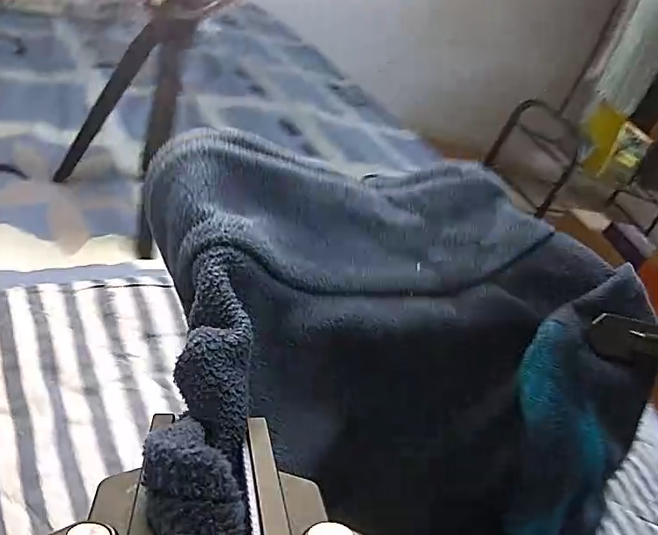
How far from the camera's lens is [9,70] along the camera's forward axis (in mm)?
520

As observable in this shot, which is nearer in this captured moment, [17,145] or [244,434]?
[244,434]

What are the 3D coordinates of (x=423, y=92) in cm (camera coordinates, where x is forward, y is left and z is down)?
(197.5, -38.0, -65.7)

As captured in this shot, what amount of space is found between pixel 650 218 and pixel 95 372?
310.6 cm

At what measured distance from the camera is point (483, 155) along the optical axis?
7.533 ft

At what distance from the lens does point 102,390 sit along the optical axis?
272 millimetres

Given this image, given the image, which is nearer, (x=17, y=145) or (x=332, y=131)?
(x=17, y=145)

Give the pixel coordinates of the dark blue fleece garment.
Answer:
(380, 304)

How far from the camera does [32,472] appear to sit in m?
0.215

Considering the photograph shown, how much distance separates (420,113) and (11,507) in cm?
203.6

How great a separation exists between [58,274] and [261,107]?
1.475 feet

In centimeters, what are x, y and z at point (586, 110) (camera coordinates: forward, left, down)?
(197.0, -107.4, -63.1)

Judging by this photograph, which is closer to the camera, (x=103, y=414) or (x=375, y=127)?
(x=103, y=414)

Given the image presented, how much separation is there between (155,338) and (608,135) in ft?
7.500

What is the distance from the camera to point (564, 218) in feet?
6.475

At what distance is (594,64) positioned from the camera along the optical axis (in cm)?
180.3

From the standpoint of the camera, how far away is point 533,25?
77.85 inches

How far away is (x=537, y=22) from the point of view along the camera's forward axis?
1.972 m
